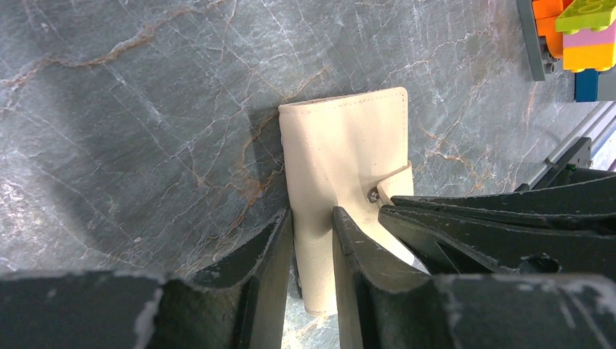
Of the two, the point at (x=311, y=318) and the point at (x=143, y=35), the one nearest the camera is the point at (x=143, y=35).
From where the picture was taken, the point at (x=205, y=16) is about 0.12m away.
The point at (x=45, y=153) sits 0.10m from the camera.
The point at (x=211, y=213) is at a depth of 0.13m.
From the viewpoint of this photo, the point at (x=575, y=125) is 0.40m away.
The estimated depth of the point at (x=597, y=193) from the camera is 0.09m.
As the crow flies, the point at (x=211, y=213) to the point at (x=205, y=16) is 0.08m.
